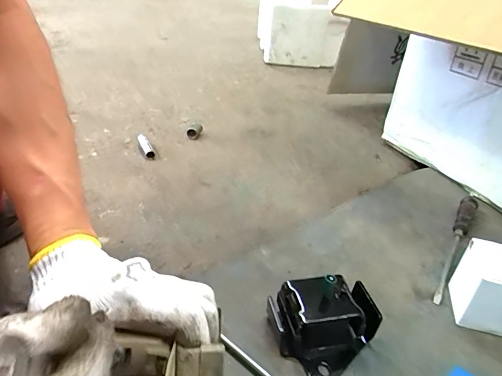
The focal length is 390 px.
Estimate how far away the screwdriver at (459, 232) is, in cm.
55.2
